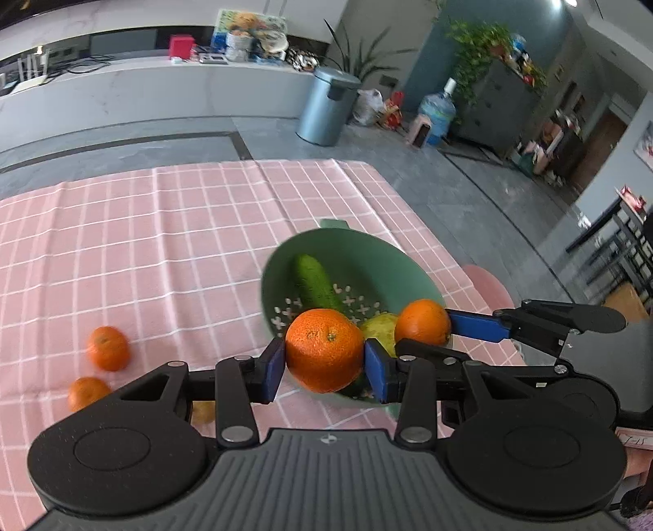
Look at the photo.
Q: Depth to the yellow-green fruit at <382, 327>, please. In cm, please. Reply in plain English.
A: The estimated depth of the yellow-green fruit at <382, 327> from the camera is 28.4 cm.
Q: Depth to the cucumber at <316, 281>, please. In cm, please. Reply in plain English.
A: The estimated depth of the cucumber at <316, 281> from the camera is 29.4 cm.
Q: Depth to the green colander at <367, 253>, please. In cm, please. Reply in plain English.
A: The estimated depth of the green colander at <367, 253> from the camera is 34.1 cm.
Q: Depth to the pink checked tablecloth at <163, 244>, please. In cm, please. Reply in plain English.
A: The estimated depth of the pink checked tablecloth at <163, 244> from the camera is 32.7 cm.
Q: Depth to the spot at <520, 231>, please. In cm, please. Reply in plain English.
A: The estimated depth of the spot at <520, 231> from the camera is 173.1 cm.
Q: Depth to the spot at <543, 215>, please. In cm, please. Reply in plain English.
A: The estimated depth of the spot at <543, 215> from the camera is 221.8 cm.
